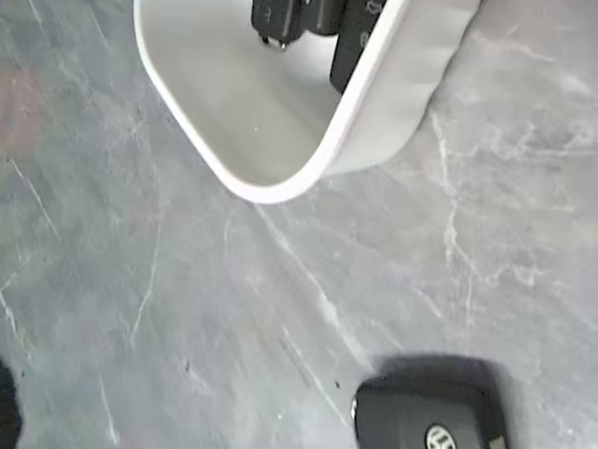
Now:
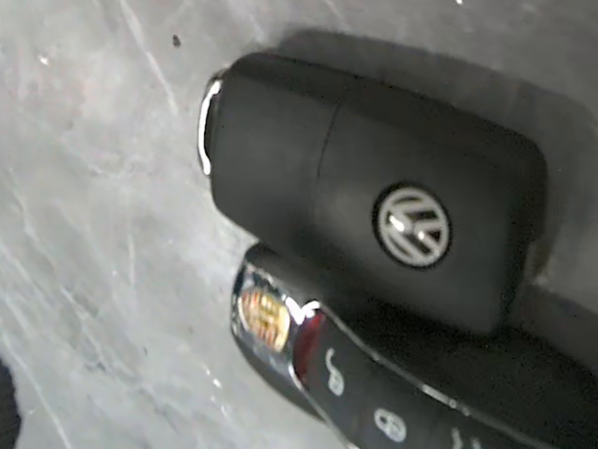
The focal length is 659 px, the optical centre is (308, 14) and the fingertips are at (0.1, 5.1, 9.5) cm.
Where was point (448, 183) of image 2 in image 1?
[447, 417]
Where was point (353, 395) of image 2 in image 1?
out of view
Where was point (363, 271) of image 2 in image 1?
out of view
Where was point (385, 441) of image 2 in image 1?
out of view
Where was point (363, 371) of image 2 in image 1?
out of view
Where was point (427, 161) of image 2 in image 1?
[437, 409]
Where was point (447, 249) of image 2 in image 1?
out of view
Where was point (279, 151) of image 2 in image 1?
[383, 428]
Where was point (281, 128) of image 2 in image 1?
[381, 415]
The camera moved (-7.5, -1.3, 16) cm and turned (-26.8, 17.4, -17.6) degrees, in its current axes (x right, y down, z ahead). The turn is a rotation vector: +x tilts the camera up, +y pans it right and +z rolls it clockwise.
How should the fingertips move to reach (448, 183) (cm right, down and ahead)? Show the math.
Match in image 1: (447, 417)
Lens distortion: small
With the camera's turn undone = (447, 417) rotated by (26.8, -17.4, 17.6) degrees = (172, 61)
Shift in x = 172 - 448 = -276 px
Pixels from centre = 172 - 308 = -136 px
Depth = (focal length * move right - pixels from centre * move ahead) / shift = (659 * (-7.5) - (-136) * 16) / (-276) = (-4942.5 - (-2176)) / (-276) = -2766.5 / (-276) = 10.0 cm
Right of the camera ≈ 2.1 cm
Down from the camera ≈ 2.4 cm
Offset = (right, down, depth) - fingertips = (2.1, 2.4, 10.0) - (0.1, 5.1, 9.5) = (2.0, -2.7, 0.5) cm
Is that point where the fingertips would close? no
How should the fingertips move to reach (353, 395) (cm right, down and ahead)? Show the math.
Match in image 1: out of view, so can't triangulate
Depth ≈ 11.1 cm
Right of the camera ≈ 0.7 cm
Down from the camera ≈ 6.0 cm
Offset = (right, down, depth) - fingertips = (0.7, 6.0, 11.1) - (0.1, 5.1, 9.5) = (0.6, 0.9, 1.6) cm
Is that point where the fingertips would close? maybe
